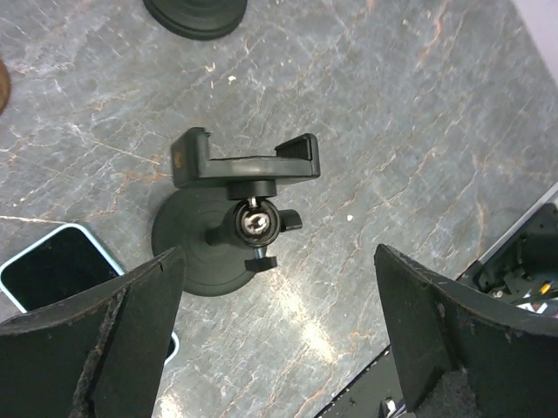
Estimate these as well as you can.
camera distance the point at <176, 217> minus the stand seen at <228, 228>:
13.2 centimetres
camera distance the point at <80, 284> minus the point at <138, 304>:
18.5 centimetres
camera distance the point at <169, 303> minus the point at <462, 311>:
5.2 centimetres
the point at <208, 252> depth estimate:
31.8 centimetres
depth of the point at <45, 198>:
29.6 centimetres
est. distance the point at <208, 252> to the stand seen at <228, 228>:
14.3 centimetres
